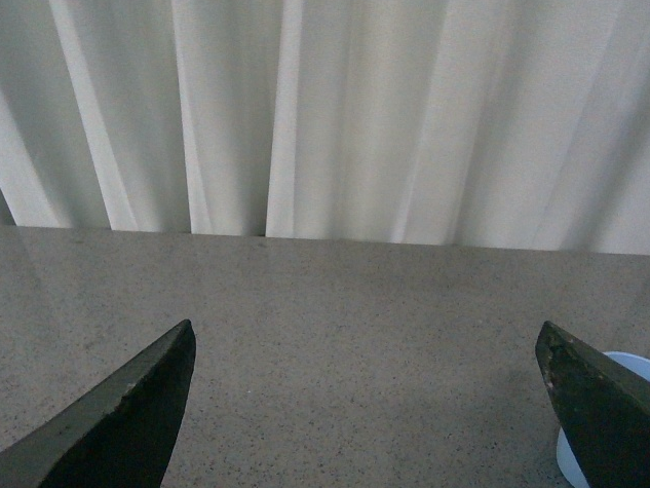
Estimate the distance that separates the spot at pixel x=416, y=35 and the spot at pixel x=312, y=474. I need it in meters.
roughly 0.495m
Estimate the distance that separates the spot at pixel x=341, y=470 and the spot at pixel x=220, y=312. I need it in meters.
roughly 0.243m
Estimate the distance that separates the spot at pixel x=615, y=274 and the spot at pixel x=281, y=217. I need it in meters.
roughly 0.514m
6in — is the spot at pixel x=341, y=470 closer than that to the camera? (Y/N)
N
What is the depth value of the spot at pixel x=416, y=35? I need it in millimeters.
roughly 506mm
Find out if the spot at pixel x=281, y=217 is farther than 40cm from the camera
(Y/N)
Y
